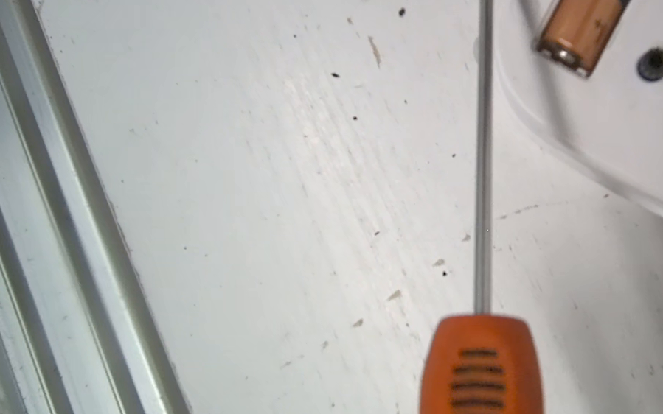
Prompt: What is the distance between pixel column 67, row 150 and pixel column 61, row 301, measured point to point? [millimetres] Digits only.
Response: 55

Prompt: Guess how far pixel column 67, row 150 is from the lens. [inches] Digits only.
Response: 9.0

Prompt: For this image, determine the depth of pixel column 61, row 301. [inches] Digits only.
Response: 9.1

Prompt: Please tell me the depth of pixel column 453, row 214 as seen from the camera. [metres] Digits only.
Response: 0.159

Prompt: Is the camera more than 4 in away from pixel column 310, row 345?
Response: Yes

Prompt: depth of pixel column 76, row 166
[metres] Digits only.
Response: 0.226

